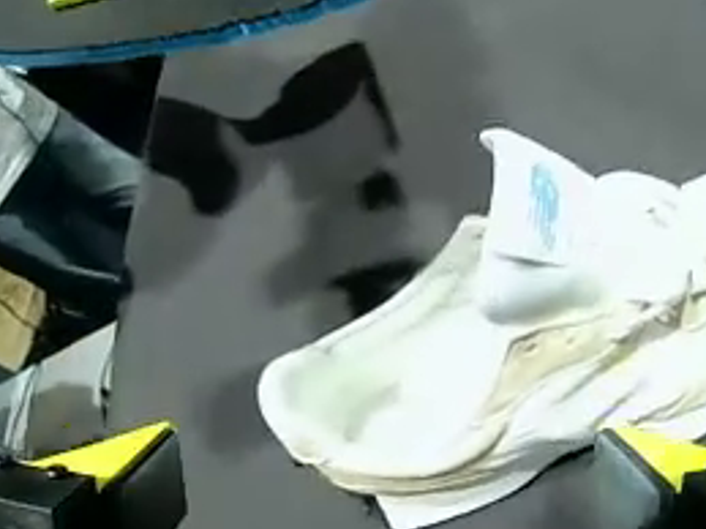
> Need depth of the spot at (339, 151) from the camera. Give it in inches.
approximately 19.3 in
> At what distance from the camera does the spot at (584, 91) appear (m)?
approximately 0.383 m
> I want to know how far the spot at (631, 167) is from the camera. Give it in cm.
approximately 33.1 cm
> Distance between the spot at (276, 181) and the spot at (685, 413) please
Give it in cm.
approximately 38.7 cm
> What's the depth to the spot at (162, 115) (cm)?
approximately 73.1 cm
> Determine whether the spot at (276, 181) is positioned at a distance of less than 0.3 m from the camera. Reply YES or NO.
NO
